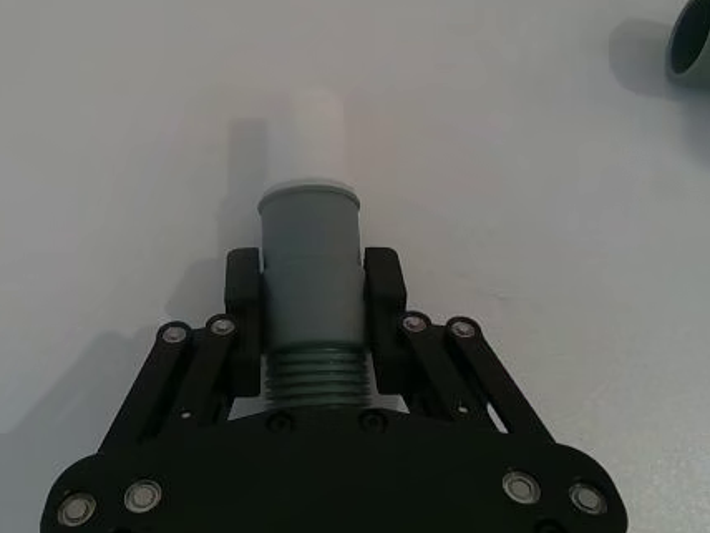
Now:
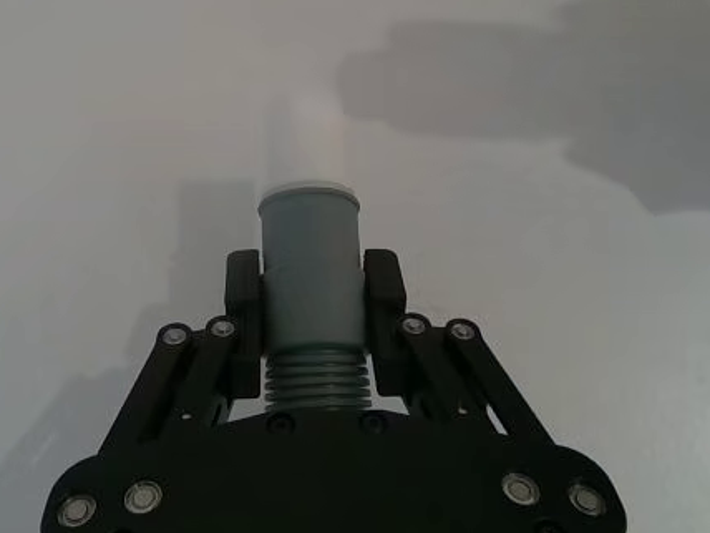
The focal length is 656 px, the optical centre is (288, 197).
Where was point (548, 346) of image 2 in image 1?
[609, 361]
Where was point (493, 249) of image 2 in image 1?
[561, 249]
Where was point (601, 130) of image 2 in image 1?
[687, 137]
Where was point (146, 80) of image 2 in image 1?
[204, 12]
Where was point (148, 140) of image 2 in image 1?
[199, 77]
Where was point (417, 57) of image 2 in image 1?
[498, 31]
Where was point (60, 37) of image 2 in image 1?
out of view
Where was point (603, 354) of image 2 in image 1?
[667, 378]
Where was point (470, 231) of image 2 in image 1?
[537, 225]
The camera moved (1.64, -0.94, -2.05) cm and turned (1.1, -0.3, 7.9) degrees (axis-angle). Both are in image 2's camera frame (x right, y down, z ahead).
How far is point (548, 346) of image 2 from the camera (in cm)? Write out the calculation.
Same point in image 1: (609, 361)
Lens distortion: small
Corrected for the turn = (609, 361) rotated by (-1.1, 0.3, -7.9) degrees = (635, 329)
Disparity in x = 635 - 548 = 87 px
Pixels from centre = 635 - 288 = 347 px
Depth = (focal length * move right - pixels from centre * move ahead) / disparity = (656 * 1.64 - 347 * (-2.05)) / 87 = (1075.84 - (-711.35)) / 87 = 1787.19 / 87 = 20.5 cm
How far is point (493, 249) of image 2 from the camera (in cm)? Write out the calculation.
Same point in image 1: (561, 249)
Lens distortion: small
Corrected for the turn = (561, 249) rotated by (-1.1, 0.3, -7.9) degrees = (571, 223)
Disparity in x = 571 - 493 = 78 px
Pixels from centre = 571 - 288 = 283 px
Depth = (focal length * move right - pixels from centre * move ahead) / disparity = (656 * 1.64 - 283 * (-2.05)) / 78 = (1075.84 - (-580.15)) / 78 = 1655.99 / 78 = 21.2 cm
